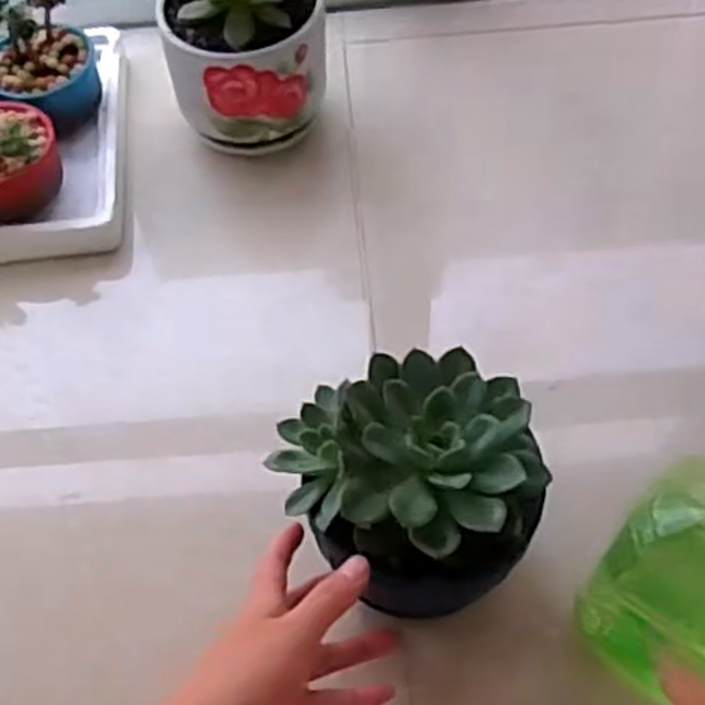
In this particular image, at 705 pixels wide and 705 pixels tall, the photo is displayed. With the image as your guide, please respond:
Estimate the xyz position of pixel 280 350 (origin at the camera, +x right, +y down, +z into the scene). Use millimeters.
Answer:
(-58, -1, 713)

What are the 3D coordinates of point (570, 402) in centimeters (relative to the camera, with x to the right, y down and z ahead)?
(16.3, 3.8, 67.4)

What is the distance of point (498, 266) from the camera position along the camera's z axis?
0.712 metres

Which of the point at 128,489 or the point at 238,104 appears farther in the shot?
the point at 238,104

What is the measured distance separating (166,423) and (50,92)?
0.307 m

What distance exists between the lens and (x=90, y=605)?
59.1cm

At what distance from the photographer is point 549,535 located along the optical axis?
624mm

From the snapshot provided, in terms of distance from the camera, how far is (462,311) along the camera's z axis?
715 millimetres

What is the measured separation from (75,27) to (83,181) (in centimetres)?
13.7

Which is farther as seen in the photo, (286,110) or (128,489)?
(286,110)

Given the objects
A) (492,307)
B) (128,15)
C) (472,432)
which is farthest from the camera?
(128,15)

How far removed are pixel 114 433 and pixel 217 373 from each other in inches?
3.63

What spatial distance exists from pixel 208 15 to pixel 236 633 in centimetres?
48.5

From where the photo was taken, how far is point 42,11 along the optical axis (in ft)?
2.497

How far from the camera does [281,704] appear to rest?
433mm

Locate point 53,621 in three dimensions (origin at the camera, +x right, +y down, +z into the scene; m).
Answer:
(-0.199, 0.179, 0.582)

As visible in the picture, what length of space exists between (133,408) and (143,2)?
1.211 feet

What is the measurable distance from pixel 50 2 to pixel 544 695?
0.672 m

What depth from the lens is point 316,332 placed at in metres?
0.718

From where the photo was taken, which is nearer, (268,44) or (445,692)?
(445,692)

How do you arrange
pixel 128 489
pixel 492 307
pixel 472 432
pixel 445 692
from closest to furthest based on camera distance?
pixel 472 432 → pixel 445 692 → pixel 128 489 → pixel 492 307

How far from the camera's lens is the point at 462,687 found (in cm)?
56.0

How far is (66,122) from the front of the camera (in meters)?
0.790
